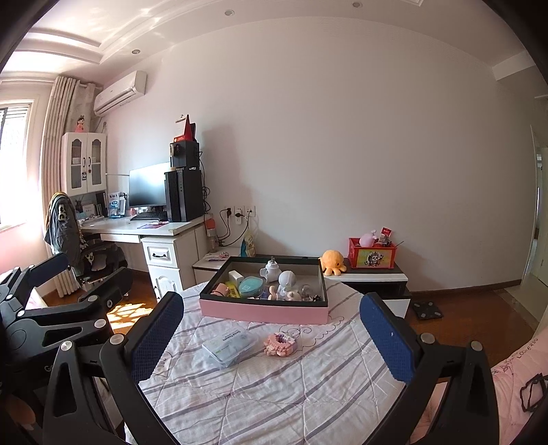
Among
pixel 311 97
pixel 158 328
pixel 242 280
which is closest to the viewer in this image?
pixel 158 328

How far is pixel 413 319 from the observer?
1279 mm

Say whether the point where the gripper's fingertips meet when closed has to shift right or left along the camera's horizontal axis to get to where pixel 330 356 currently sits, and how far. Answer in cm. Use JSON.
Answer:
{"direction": "right", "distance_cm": 10.6}

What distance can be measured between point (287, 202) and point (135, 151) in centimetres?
163.7

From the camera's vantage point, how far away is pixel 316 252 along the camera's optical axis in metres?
1.623

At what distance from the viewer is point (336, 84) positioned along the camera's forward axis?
1.273m

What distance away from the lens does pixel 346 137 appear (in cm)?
137.4

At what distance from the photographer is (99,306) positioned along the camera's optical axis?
0.086m

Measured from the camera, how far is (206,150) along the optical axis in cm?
159.2

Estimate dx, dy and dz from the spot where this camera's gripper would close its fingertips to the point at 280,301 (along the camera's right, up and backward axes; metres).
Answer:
(0.020, -0.099, -0.286)

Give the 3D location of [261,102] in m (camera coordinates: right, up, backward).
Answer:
(-0.064, 1.033, -1.420)

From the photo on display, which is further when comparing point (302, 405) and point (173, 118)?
point (173, 118)

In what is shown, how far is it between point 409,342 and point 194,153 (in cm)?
164.8

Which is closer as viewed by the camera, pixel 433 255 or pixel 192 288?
pixel 192 288

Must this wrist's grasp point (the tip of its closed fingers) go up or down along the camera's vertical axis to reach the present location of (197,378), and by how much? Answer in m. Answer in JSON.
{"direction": "down", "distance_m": 0.197}

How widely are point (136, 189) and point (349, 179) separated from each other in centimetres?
181.8

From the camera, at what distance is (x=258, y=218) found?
1645 millimetres

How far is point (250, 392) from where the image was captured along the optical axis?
0.251 meters

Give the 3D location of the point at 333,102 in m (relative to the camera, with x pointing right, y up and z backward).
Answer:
(0.480, 1.000, -1.321)

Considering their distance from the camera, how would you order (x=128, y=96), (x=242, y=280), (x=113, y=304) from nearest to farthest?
(x=113, y=304), (x=242, y=280), (x=128, y=96)

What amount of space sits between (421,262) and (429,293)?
35.3 cm

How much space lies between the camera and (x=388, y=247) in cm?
129.8

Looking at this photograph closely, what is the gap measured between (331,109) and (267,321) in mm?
1526

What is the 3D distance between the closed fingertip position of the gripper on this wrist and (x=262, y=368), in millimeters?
257

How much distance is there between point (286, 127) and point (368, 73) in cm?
86.3

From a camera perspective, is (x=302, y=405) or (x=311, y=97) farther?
(x=311, y=97)

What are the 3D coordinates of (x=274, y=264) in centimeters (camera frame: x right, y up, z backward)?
(1.3, -8.4, -59.9)
